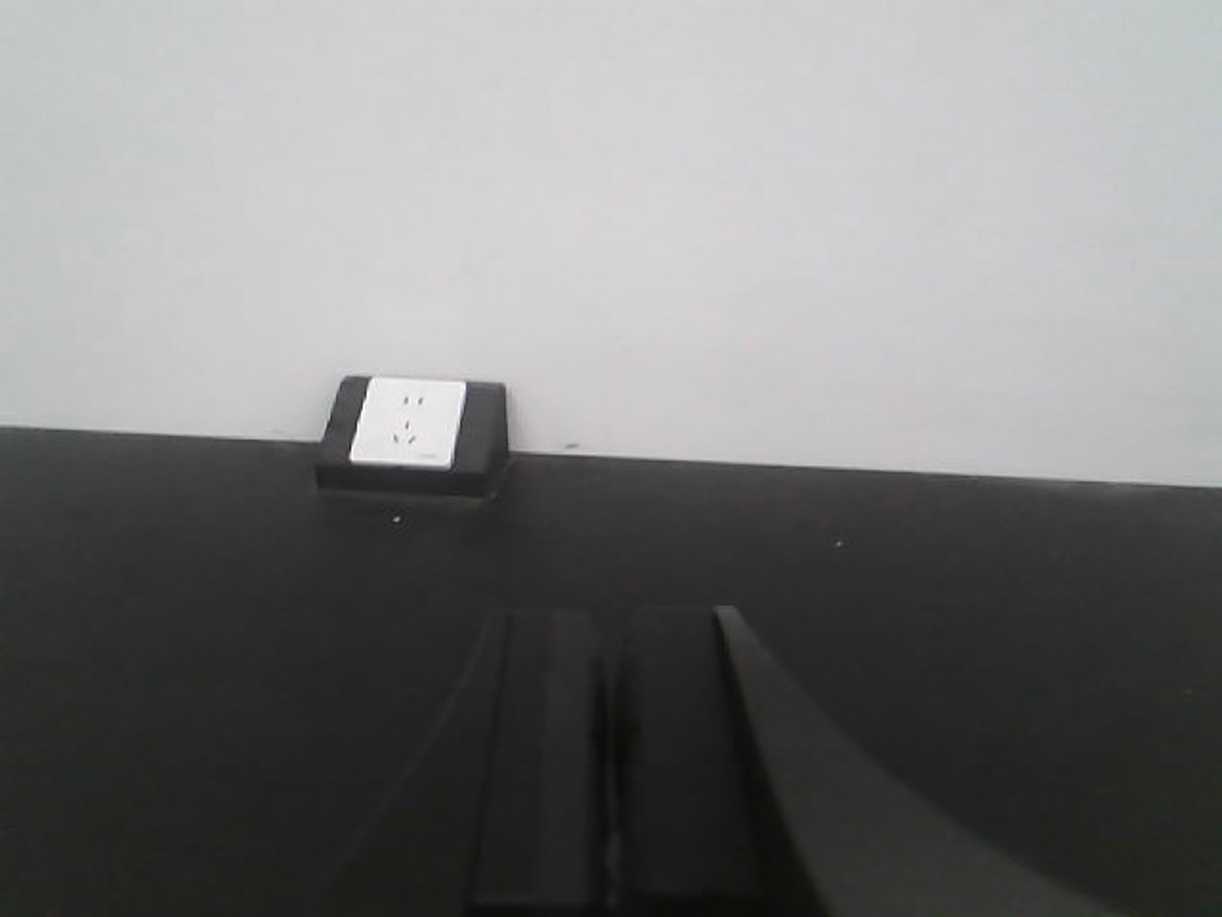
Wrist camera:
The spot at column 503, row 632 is 318 millimeters above the table.
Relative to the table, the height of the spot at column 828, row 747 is 322 millimeters.
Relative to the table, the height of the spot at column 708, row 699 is 320 millimeters.
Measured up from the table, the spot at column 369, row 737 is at 0 millimeters.
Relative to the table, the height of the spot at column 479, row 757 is 322 millimeters.
